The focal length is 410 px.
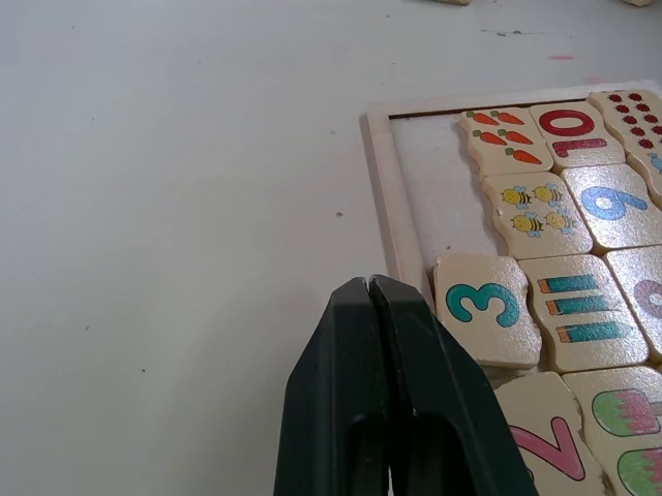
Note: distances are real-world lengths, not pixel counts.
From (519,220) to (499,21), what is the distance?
13.7 centimetres

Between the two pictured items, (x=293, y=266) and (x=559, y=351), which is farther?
(x=293, y=266)

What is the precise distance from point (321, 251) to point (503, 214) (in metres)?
0.064

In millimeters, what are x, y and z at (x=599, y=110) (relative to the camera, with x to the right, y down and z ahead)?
(113, -58, 168)

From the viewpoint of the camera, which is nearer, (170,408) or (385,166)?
(170,408)

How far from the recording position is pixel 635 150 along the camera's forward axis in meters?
0.153

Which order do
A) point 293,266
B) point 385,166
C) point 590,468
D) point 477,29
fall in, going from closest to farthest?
point 590,468
point 293,266
point 385,166
point 477,29

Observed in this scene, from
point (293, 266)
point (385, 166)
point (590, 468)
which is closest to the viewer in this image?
point (590, 468)

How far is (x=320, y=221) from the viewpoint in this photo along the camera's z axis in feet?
0.475

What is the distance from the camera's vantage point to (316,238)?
5.54 inches

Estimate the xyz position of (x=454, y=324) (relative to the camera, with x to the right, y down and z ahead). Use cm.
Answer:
(3.6, 2.2, 11.8)

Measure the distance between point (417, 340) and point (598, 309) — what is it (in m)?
0.080

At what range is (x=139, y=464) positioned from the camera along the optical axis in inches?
4.06

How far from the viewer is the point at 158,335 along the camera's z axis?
0.402ft

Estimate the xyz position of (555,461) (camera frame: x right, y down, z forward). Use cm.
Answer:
(5.5, 5.2, 9.8)

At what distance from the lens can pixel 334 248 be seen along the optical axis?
13.8 cm

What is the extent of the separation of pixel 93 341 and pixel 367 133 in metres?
0.124

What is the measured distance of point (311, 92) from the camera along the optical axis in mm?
185

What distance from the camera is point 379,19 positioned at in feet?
0.712

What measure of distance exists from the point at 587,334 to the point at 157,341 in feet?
0.410

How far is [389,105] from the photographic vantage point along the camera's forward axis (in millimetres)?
177

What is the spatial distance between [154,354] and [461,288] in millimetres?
94

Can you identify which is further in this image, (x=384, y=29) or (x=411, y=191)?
(x=384, y=29)
